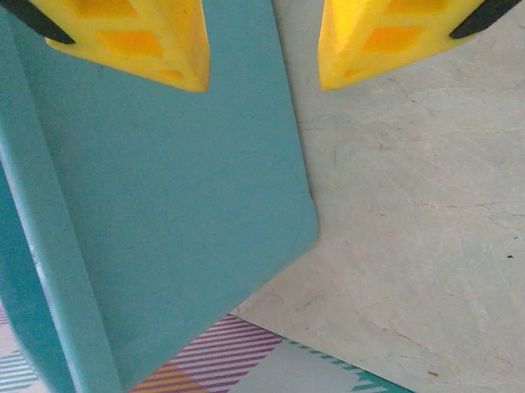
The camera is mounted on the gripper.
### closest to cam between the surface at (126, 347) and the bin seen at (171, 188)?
surface at (126, 347)

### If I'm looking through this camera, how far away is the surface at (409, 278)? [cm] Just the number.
21.5

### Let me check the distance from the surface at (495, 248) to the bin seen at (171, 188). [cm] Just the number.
17.8

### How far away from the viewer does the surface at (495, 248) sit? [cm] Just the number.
17.7

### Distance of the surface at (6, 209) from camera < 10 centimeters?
No

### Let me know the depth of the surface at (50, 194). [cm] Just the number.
12.0

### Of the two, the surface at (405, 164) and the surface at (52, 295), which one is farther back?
surface at (405, 164)

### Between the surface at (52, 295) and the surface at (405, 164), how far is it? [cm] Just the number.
19.1

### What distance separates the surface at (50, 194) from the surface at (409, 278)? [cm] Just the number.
20.9

